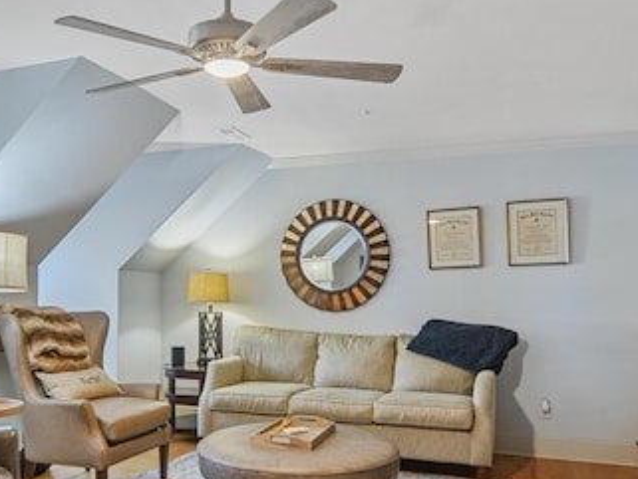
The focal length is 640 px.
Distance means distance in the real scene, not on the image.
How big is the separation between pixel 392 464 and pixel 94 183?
2.62m

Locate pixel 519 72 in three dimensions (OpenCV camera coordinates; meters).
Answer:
(1.01, -0.84, 3.46)

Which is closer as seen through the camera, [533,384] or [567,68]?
[567,68]

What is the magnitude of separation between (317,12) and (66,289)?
4.30m

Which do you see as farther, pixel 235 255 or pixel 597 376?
pixel 235 255

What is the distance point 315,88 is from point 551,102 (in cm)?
142

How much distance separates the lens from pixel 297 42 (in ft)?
9.93

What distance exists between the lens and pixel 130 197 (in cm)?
518

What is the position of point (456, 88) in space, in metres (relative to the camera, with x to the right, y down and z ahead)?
(0.74, -0.82, 3.69)

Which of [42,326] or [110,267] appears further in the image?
[110,267]

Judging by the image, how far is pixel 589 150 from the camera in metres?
4.81

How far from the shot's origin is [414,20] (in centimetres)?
278

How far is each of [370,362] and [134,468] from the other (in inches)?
73.5

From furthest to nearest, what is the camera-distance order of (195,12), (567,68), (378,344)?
(378,344) → (567,68) → (195,12)

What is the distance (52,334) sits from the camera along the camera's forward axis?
378cm

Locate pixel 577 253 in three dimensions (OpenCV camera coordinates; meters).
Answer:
(1.83, 0.12, 4.78)

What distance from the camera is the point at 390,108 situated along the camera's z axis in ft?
13.4

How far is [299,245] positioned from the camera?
546 centimetres

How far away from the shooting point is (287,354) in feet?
16.4

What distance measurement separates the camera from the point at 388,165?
529cm

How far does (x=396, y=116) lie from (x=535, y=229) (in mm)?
1426

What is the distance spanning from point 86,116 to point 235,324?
258 centimetres

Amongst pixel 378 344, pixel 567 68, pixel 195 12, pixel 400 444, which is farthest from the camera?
pixel 378 344
